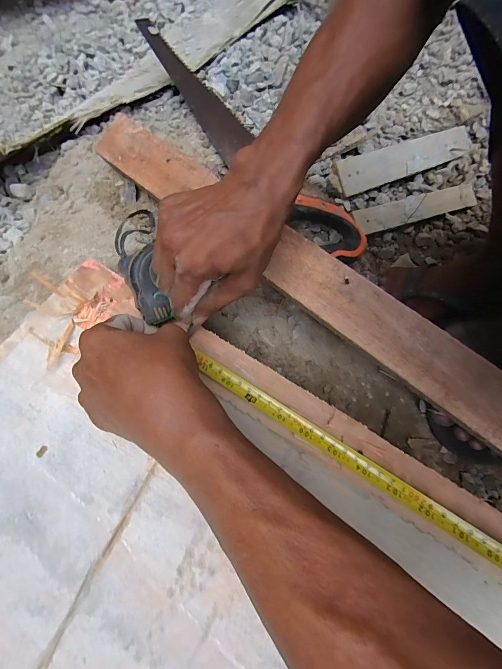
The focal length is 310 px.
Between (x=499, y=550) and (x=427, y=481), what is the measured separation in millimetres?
58

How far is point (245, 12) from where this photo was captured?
2.212ft

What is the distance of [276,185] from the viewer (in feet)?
0.693

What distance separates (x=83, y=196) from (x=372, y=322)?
0.389 m

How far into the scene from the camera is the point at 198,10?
0.715 meters

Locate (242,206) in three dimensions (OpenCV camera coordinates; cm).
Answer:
(-0.6, -8.4, 20.7)

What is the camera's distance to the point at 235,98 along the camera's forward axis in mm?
500

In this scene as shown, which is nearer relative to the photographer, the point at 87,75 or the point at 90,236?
the point at 90,236

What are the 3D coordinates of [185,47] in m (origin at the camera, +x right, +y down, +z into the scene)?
(-0.138, -0.602, 0.657)

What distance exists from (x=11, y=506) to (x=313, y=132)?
1.137 feet

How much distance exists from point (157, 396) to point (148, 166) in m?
0.316

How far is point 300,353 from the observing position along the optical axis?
15.27 inches

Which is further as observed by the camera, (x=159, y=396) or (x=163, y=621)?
(x=163, y=621)

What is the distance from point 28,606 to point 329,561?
224mm

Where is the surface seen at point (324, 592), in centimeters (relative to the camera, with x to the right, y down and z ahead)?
(2.7, 9.4, 11.4)

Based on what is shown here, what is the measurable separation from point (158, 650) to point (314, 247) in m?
0.347

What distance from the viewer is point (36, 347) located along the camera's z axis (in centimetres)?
27.6

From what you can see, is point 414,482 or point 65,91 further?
point 65,91

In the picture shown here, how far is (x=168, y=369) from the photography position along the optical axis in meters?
0.182

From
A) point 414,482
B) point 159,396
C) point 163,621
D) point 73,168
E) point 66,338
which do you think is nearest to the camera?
point 159,396

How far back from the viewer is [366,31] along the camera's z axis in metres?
0.222

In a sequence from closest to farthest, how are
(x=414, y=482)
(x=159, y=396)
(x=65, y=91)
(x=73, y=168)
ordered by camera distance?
(x=159, y=396)
(x=414, y=482)
(x=73, y=168)
(x=65, y=91)

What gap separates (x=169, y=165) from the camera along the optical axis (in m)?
0.368
